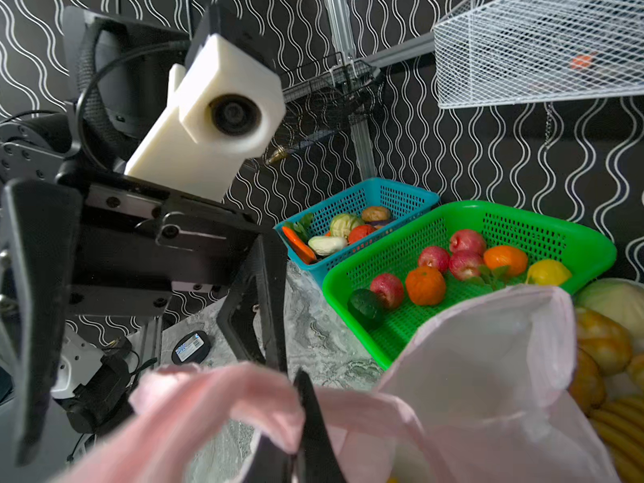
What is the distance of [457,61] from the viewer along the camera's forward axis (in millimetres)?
382

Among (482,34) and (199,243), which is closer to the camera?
(199,243)

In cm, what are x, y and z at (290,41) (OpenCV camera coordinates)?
(-8.2, -47.5, 66.7)

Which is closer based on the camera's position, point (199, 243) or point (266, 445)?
point (266, 445)

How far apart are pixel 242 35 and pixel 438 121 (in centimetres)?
62.3

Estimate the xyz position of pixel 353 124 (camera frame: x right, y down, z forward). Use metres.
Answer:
(0.089, -0.324, 0.802)

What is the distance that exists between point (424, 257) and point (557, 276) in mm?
188

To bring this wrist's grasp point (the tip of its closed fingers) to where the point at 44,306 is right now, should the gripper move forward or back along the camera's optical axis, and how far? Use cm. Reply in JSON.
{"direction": "back", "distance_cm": 2.0}

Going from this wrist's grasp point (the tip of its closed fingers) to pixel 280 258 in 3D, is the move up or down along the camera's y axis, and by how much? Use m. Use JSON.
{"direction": "up", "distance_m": 0.039}

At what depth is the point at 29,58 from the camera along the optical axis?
44.4cm

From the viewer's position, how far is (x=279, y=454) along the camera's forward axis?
2.43 inches

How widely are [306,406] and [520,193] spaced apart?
60.4 cm

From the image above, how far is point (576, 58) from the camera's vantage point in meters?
0.286

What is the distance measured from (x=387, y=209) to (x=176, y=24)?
2.117ft

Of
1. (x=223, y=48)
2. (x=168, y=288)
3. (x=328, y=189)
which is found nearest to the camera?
(x=223, y=48)

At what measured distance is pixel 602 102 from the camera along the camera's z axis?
1.319 ft

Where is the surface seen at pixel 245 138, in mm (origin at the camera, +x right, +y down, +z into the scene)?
(-34, -42, 113)

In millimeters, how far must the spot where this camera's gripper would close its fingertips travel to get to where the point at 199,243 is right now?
86

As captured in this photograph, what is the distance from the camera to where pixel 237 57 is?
3.57 inches

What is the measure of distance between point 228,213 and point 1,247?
0.091m

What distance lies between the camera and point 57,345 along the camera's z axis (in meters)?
0.074

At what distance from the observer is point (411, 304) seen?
528 millimetres

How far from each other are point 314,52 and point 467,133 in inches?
16.86

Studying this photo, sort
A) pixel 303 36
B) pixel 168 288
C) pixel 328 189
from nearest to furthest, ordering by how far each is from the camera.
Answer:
pixel 168 288 → pixel 303 36 → pixel 328 189

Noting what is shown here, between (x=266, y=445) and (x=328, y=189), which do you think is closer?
(x=266, y=445)

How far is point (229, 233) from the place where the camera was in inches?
5.78

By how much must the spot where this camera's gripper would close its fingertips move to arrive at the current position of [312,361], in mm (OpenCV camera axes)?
(-9, 153, 395)
